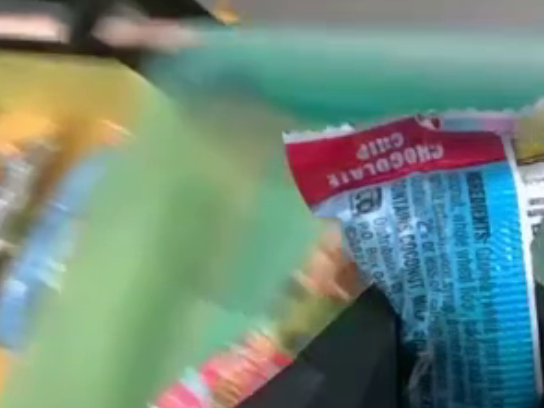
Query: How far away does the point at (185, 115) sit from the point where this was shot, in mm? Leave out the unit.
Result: 276
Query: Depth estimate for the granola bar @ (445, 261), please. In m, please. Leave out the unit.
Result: 0.078
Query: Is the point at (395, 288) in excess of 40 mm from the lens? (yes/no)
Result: Yes.
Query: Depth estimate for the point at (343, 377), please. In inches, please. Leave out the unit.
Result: 2.6
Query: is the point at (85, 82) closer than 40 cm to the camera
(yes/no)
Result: Yes.
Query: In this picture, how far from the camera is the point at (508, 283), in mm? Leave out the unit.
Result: 74
